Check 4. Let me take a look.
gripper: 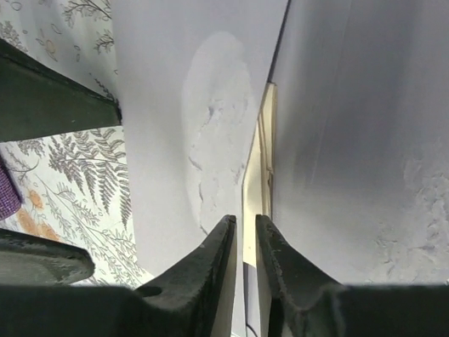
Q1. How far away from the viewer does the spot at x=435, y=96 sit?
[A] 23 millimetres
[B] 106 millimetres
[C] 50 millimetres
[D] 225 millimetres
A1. [B] 106 millimetres

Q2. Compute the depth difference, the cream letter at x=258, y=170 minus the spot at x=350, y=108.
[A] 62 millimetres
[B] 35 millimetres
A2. [B] 35 millimetres

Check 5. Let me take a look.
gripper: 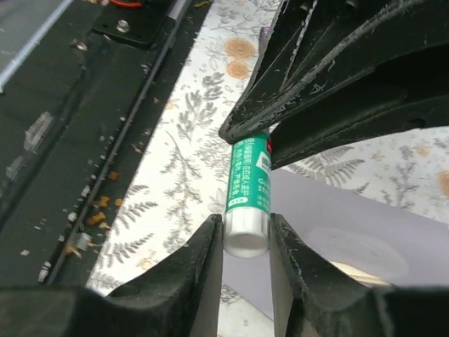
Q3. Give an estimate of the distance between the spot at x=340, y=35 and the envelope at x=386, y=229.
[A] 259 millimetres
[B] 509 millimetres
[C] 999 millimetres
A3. [A] 259 millimetres

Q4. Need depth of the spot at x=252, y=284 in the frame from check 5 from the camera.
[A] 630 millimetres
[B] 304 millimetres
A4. [B] 304 millimetres

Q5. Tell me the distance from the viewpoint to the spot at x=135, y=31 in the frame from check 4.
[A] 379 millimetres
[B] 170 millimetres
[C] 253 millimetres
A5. [B] 170 millimetres

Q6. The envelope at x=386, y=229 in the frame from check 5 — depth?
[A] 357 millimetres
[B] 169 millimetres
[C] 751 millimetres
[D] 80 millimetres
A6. [A] 357 millimetres

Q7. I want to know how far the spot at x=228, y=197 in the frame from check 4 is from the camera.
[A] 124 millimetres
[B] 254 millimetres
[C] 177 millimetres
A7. [C] 177 millimetres

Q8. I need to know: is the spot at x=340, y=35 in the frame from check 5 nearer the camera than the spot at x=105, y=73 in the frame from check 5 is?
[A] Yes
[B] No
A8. [A] Yes

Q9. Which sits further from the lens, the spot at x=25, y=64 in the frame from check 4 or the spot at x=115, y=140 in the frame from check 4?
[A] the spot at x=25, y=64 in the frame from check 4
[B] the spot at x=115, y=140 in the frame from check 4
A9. [B] the spot at x=115, y=140 in the frame from check 4

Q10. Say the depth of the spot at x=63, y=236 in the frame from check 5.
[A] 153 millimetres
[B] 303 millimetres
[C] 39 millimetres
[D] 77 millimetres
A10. [B] 303 millimetres

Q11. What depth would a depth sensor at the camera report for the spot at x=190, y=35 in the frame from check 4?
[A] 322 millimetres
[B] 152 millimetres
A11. [B] 152 millimetres

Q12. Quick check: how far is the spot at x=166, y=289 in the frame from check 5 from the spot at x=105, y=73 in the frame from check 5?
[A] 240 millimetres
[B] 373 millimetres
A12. [B] 373 millimetres

